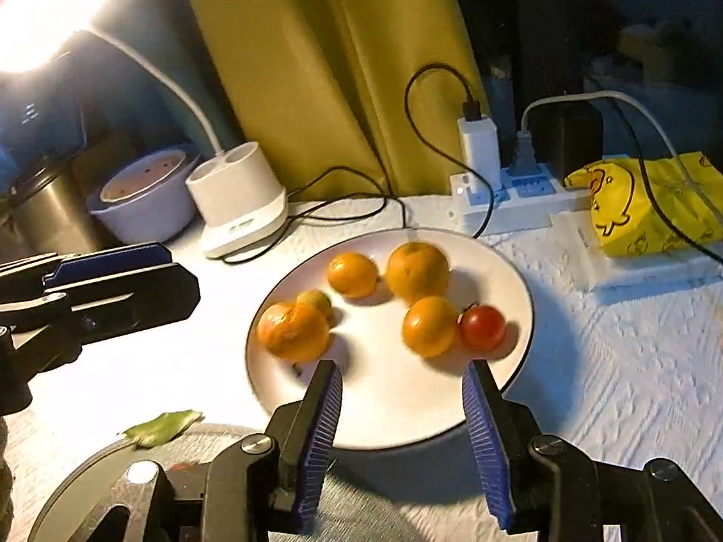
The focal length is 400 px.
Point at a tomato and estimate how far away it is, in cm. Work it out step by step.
Pixel: (483, 327)
Edges: (467, 309), (497, 349)
Apparent span = √((497 - 467)² + (349 - 309)²) = 50 px
Actual span ≈ 2.9 cm
Depth = focal length · actual span / apparent span = 400 · 2.9 / 50 = 23.2 cm
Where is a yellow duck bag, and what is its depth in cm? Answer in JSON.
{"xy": [640, 229], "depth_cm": 22.3}
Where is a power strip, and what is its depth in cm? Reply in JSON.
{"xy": [503, 197], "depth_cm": 32.2}
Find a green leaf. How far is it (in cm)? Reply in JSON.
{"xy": [164, 424], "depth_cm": 22.1}
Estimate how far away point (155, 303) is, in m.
0.11
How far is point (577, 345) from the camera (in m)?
0.22
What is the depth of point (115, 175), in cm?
41.1
